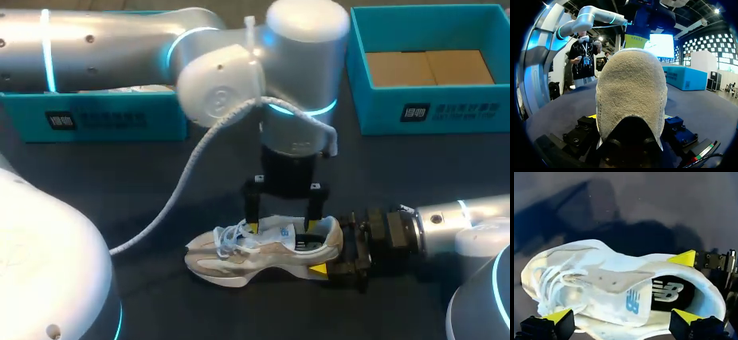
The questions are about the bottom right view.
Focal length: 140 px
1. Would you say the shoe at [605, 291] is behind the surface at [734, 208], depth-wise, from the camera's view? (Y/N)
N
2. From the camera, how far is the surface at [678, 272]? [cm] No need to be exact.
13
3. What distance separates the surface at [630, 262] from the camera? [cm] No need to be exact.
14
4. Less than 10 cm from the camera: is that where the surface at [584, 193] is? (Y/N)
N
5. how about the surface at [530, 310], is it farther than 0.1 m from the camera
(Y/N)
Y
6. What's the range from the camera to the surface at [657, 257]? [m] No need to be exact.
0.20
